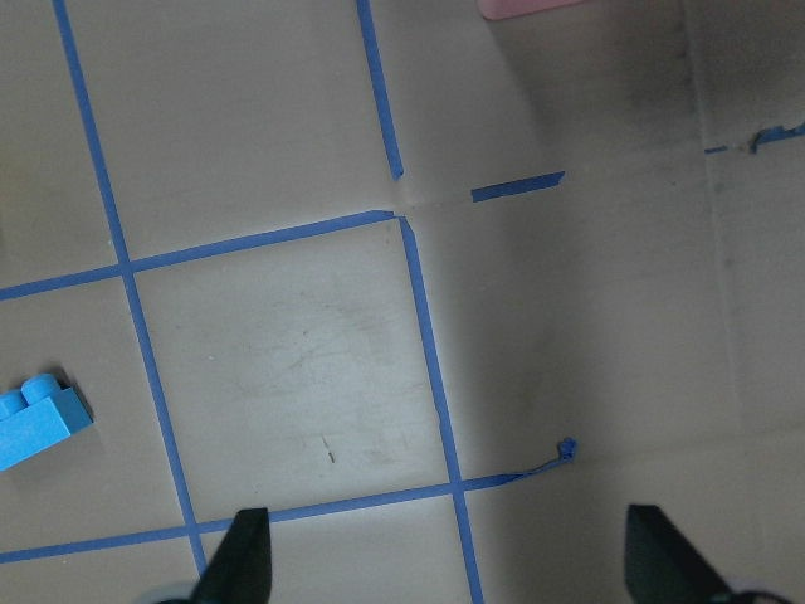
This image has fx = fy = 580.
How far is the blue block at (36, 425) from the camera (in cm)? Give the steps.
Actual span ≈ 5.9 cm
Edges: (17, 389), (48, 448)
Span in pixels = sqrt((48 - 17)^2 + (448 - 389)^2) = 67 px
Distance from the camera = focal length * actual span / span in pixels = 580 * 5.9 / 67 = 51.1 cm
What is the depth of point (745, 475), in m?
0.481
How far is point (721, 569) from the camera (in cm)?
49.4
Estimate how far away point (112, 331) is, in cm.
49.8
